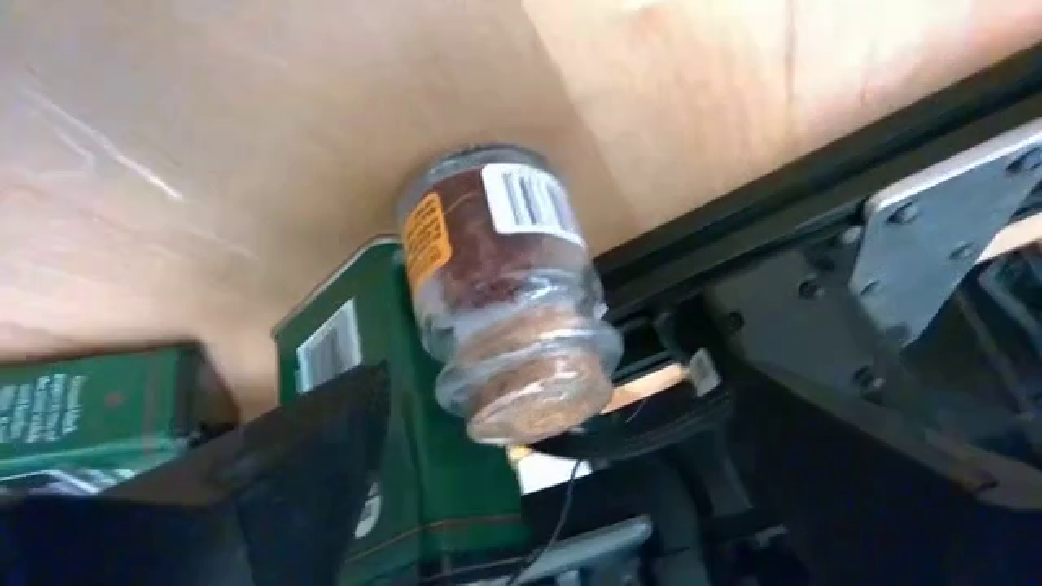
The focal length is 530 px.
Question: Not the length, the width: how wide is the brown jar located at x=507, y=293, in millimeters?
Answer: about 39 millimeters

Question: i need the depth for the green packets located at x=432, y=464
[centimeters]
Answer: about 11.0 centimeters

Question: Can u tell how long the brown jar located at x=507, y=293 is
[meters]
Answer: about 0.066 meters

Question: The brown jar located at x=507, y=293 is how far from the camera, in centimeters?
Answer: about 10.3 centimeters

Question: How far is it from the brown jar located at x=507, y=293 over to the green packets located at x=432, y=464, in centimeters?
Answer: about 4.0 centimeters

